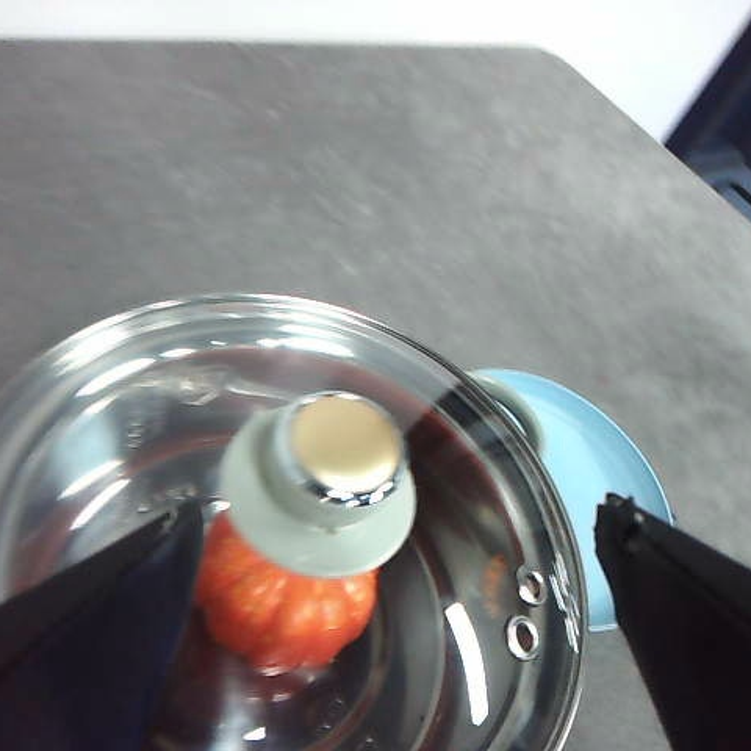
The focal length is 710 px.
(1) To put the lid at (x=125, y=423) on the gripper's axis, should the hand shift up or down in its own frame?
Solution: Down.
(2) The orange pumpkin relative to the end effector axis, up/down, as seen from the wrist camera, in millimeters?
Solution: Down by 113 mm.
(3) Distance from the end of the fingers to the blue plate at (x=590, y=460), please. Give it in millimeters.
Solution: 446 mm.
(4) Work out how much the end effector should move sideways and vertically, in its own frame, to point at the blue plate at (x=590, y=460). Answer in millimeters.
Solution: Right by 146 mm and down by 183 mm.
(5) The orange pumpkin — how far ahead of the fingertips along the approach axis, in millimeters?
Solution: 110 mm.
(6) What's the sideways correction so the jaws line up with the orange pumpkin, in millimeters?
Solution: Left by 45 mm.
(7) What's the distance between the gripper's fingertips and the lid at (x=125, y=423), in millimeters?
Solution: 214 mm.
